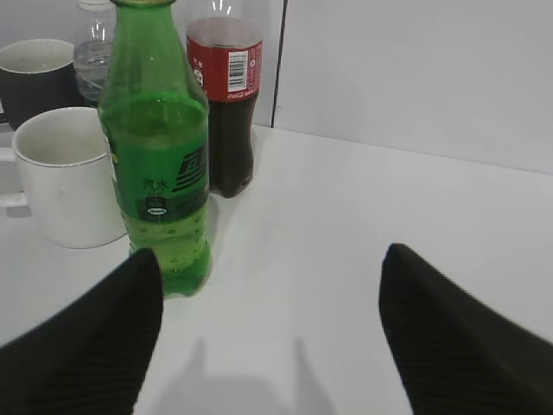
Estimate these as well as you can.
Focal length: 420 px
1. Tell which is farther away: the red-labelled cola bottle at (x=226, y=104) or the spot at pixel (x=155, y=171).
the red-labelled cola bottle at (x=226, y=104)
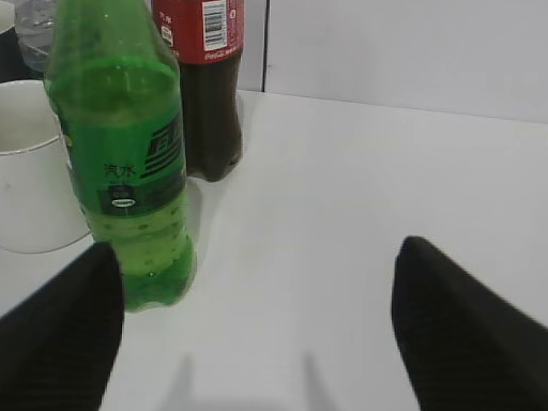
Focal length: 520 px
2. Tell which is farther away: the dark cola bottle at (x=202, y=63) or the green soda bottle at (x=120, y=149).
the dark cola bottle
